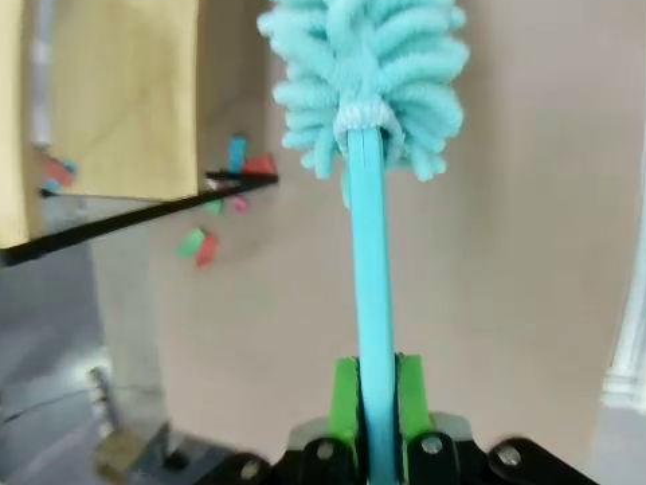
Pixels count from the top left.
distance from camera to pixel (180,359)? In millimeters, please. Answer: 671
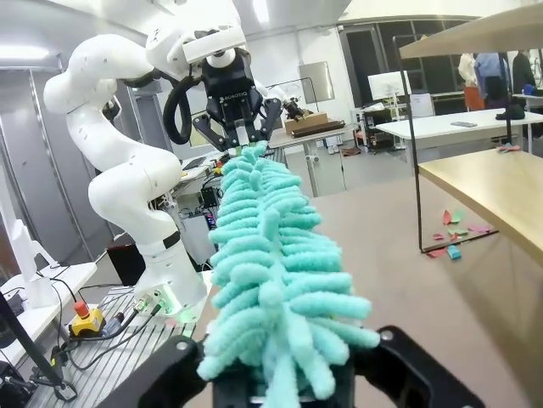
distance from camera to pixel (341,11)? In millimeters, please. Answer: 4507
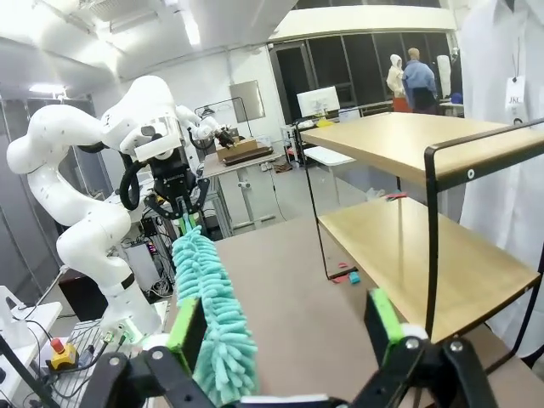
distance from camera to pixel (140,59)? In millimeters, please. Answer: 4250
